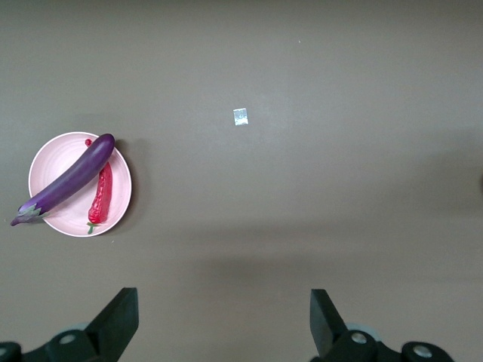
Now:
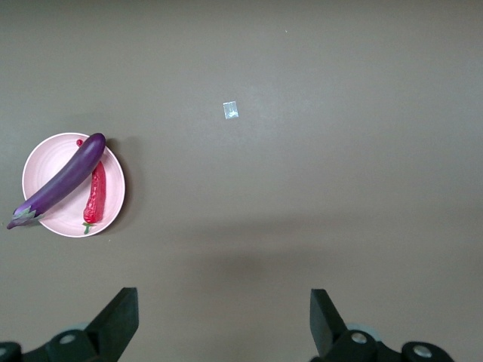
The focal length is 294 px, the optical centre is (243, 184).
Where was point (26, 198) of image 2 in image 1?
[31, 196]
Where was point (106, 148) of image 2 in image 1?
[114, 149]
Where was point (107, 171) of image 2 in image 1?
[114, 172]
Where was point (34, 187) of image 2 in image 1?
[40, 185]
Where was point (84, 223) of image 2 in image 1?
[88, 223]
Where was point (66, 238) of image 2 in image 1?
[70, 237]
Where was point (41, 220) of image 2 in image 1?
[46, 218]
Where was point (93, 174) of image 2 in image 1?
[100, 174]
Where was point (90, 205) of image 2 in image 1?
[96, 205]
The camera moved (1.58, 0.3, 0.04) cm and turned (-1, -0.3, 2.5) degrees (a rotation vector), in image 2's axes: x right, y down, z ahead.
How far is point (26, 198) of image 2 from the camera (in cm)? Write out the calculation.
Match in image 1: (31, 196)
Lens distortion: small
With the camera's turn undone = (31, 196) rotated by (1, 0.3, -2.5) degrees = (34, 200)
Shift in x = 34 - 26 = 8 px, too small to triangulate
Depth: about 55.6 cm
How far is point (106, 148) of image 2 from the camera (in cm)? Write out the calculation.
Match in image 1: (114, 149)
Lens distortion: small
With the camera's turn undone = (114, 149) rotated by (1, 0.3, -2.5) degrees = (114, 150)
Shift in x = 114 - 106 = 8 px, too small to triangulate
Depth: about 53.9 cm
